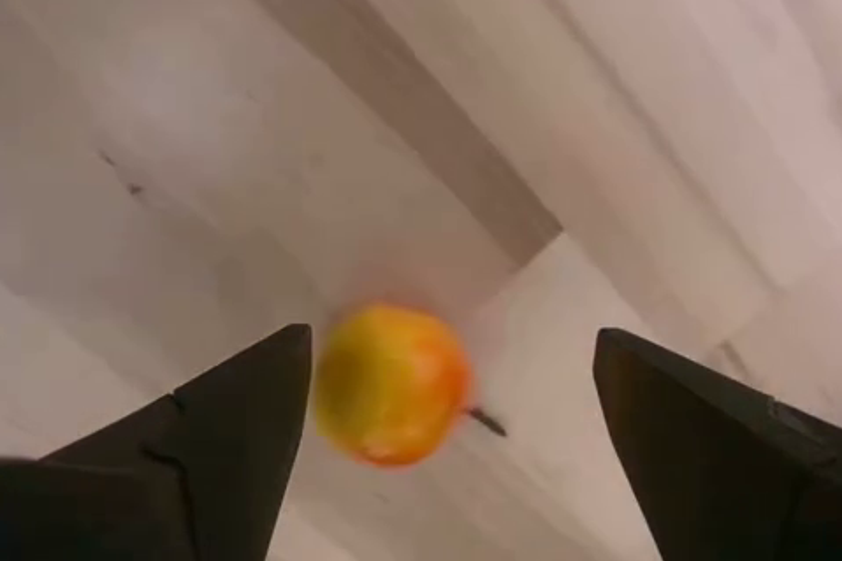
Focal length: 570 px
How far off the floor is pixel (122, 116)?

0.0 inches

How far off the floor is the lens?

4.6 inches

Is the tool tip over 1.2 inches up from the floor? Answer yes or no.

no

